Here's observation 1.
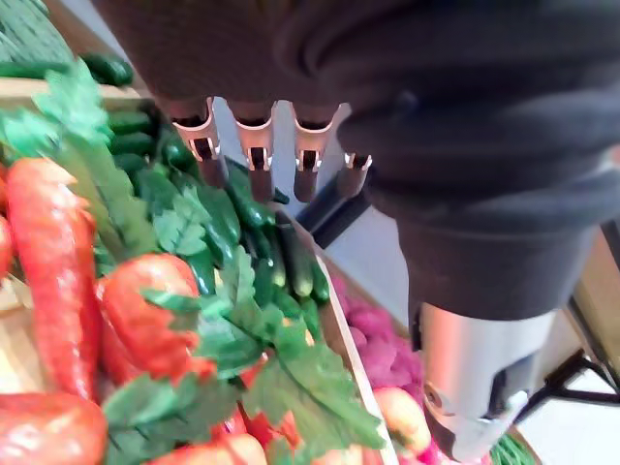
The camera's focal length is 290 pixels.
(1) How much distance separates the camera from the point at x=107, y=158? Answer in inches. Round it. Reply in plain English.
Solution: Along the camera's viewing axis, the point at x=107, y=158 is 6 inches out.
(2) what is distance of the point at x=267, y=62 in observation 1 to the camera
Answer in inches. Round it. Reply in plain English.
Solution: The point at x=267, y=62 in observation 1 has a depth from the camera of 3 inches.
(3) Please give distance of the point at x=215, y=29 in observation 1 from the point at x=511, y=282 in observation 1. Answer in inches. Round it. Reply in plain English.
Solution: The straight-line distance between the point at x=215, y=29 in observation 1 and the point at x=511, y=282 in observation 1 is 3 inches.
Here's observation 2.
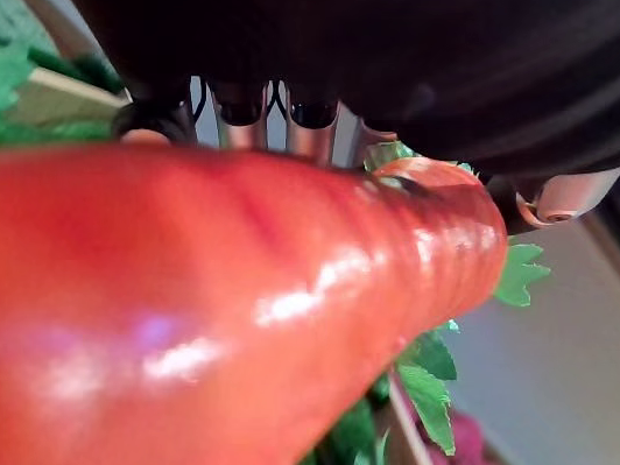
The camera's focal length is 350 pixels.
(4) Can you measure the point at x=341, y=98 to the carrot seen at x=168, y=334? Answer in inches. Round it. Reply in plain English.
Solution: The distance of the point at x=341, y=98 from the carrot seen at x=168, y=334 is about 2 inches.
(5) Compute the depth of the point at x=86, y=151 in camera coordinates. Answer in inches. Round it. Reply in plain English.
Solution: The camera is separated from the point at x=86, y=151 by 3 inches.
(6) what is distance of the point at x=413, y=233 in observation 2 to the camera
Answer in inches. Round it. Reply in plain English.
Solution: The point at x=413, y=233 in observation 2 lies at roughly 4 inches from the camera.
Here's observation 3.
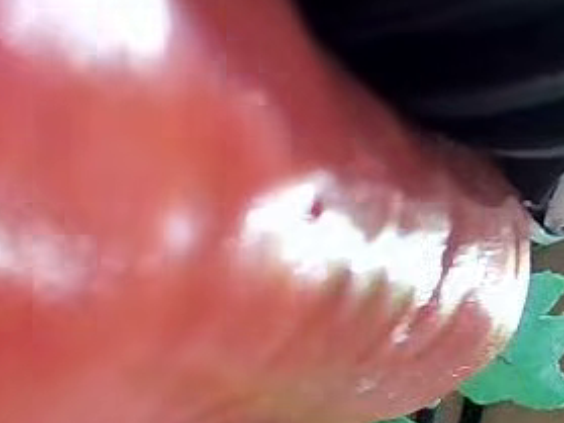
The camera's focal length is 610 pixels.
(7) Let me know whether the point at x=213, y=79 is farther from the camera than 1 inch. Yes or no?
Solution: Yes
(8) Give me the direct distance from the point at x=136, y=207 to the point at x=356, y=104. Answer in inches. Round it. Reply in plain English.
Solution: A straight line from the point at x=136, y=207 to the point at x=356, y=104 would be 2 inches long.
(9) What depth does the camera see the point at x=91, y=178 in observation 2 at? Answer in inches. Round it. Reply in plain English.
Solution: The picture puts the point at x=91, y=178 in observation 2 at a depth of 3 inches.
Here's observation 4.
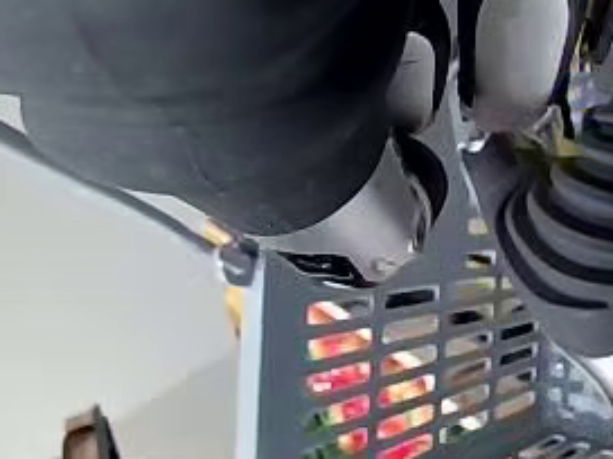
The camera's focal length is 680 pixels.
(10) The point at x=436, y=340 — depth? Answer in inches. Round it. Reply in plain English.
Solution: The camera's distance to the point at x=436, y=340 comes out to 14 inches.
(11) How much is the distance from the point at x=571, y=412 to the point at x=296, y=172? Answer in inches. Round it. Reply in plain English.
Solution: Measured point to point, the point at x=571, y=412 and the point at x=296, y=172 are 14 inches apart.
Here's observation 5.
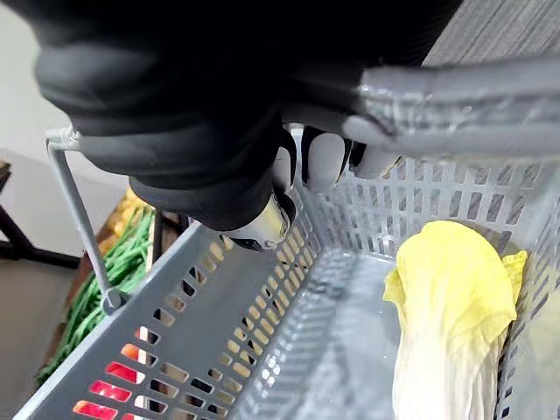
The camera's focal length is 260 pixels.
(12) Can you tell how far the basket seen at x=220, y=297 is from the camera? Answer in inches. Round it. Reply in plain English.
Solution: From the look of it, the basket seen at x=220, y=297 is 10 inches from the camera.
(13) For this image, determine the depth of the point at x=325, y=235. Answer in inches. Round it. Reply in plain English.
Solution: The distance between the lens and the point at x=325, y=235 is 15 inches.
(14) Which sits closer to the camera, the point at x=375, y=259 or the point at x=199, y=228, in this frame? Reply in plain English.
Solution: Looking at the point at x=375, y=259 and the point at x=199, y=228, what sits nearer the lens is the point at x=199, y=228.
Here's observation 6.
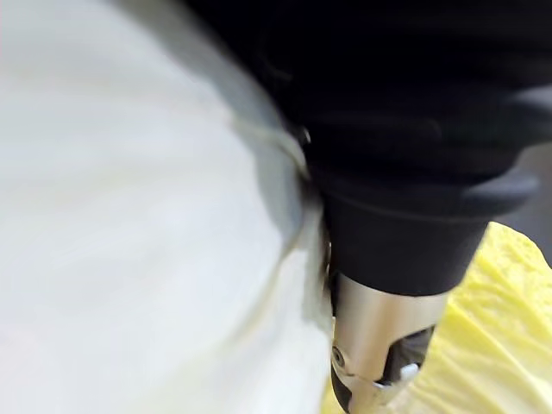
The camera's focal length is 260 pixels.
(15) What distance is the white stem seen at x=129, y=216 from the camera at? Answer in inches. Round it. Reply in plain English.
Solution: Along the camera's viewing axis, the white stem seen at x=129, y=216 is 2 inches out.
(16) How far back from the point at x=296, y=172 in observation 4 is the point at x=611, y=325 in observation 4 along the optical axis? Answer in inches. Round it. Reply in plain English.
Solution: The depth of the point at x=611, y=325 in observation 4 minus the depth of the point at x=296, y=172 in observation 4 comes out to 3 inches.
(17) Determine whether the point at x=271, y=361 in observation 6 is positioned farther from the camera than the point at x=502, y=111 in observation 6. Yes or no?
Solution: Yes
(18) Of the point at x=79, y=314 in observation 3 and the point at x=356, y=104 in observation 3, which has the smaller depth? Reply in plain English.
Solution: Of the point at x=79, y=314 in observation 3 and the point at x=356, y=104 in observation 3, the camera is closer to the point at x=79, y=314 in observation 3.
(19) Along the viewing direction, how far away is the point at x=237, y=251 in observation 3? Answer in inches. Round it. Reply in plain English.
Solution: The point at x=237, y=251 in observation 3 appears at a camera distance of 3 inches.
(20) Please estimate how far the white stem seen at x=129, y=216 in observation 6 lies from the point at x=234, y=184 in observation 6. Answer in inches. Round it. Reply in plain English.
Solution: The segment joining the white stem seen at x=129, y=216 in observation 6 and the point at x=234, y=184 in observation 6 has a length of 1 inch.
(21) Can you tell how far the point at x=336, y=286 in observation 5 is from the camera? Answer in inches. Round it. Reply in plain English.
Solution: From the look of it, the point at x=336, y=286 in observation 5 is 14 inches from the camera.
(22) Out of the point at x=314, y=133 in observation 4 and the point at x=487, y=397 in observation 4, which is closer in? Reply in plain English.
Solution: Looking at the point at x=314, y=133 in observation 4 and the point at x=487, y=397 in observation 4, what sits nearer the lens is the point at x=314, y=133 in observation 4.
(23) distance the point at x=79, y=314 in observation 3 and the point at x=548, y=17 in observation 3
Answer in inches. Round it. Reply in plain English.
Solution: The distance separating the point at x=79, y=314 in observation 3 and the point at x=548, y=17 in observation 3 is roughly 3 inches.
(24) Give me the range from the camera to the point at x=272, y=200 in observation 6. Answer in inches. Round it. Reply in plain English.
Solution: The camera is separated from the point at x=272, y=200 in observation 6 by 3 inches.
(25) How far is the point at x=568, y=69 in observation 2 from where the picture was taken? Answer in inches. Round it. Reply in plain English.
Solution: Seen from the camera, the point at x=568, y=69 in observation 2 lies at a depth of 2 inches.
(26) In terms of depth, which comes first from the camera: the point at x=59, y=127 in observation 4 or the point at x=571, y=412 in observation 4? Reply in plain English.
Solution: Of the point at x=59, y=127 in observation 4 and the point at x=571, y=412 in observation 4, the lower depth value goes to the point at x=59, y=127 in observation 4.
